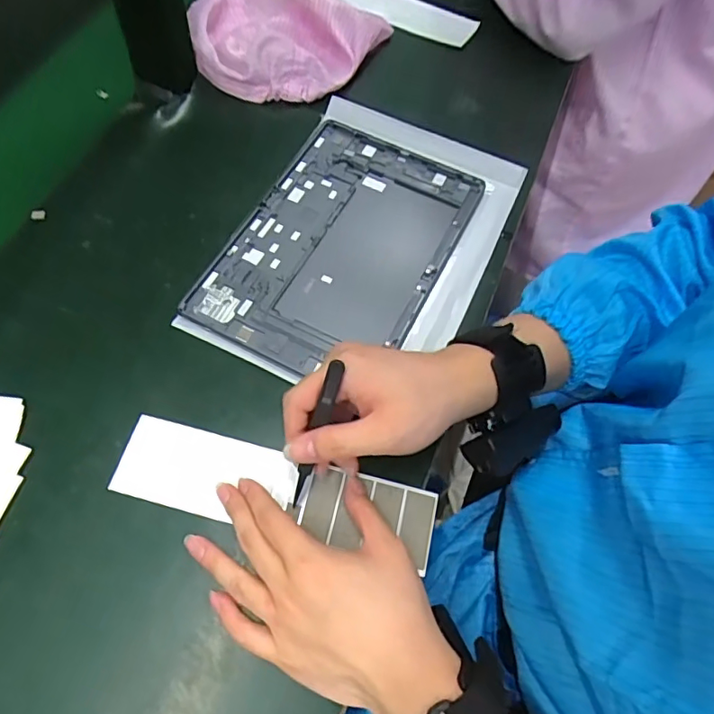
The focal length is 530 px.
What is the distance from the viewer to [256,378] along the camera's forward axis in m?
0.396

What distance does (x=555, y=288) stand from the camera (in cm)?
37.7

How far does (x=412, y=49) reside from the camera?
2.100 feet

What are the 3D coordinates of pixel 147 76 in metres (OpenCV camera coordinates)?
(-0.205, -0.273, 0.519)

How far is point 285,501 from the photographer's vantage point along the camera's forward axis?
0.355 m

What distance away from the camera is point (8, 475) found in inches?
13.33

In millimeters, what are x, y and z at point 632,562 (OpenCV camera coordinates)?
(139, 105, 273)

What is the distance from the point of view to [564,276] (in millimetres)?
380

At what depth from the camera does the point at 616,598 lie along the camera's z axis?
26.9cm

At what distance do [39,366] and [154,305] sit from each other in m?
0.097

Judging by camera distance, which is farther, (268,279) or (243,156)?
(243,156)

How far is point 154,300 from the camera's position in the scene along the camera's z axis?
0.424 meters

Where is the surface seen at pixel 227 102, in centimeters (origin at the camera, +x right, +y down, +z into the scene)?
(-13.5, -26.1, 55.2)

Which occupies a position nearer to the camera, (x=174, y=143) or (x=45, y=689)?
(x=45, y=689)

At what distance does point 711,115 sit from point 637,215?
0.503 ft

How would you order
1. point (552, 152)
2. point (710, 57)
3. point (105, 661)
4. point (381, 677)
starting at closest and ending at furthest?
point (381, 677), point (105, 661), point (710, 57), point (552, 152)

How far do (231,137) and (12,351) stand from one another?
0.937 feet

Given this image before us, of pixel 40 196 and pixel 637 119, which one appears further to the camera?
pixel 637 119

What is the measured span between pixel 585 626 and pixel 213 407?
0.269 m

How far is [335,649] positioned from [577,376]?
238 millimetres

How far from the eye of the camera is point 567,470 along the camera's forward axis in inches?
14.08

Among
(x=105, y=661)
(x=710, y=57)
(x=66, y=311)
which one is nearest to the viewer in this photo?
(x=105, y=661)

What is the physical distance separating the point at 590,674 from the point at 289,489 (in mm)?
199
